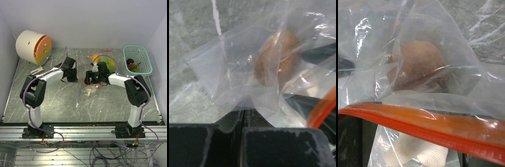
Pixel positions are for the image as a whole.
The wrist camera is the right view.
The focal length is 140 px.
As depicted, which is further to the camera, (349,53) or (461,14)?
(349,53)

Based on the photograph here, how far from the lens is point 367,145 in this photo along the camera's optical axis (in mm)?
110

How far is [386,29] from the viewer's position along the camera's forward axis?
186 mm

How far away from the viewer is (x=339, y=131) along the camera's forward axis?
73 millimetres

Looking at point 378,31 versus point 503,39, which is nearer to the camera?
point 503,39

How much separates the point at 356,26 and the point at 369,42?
1.48 inches

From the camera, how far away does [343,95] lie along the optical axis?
0.823 ft

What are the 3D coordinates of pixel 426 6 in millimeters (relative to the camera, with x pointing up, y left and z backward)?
(89, -5, -156)

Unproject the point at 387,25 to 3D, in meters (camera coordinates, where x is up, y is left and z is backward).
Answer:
(0.078, 0.046, -0.184)

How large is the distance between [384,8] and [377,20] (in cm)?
1.9

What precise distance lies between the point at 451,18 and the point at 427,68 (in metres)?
0.06

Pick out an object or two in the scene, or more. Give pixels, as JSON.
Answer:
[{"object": "red-orange zip strip", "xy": [445, 128]}]

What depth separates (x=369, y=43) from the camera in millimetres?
203

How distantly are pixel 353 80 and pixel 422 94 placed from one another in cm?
13.9

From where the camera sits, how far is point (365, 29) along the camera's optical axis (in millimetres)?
202

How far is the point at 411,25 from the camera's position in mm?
167

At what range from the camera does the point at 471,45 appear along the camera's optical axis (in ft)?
0.46

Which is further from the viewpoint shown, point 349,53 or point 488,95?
point 349,53
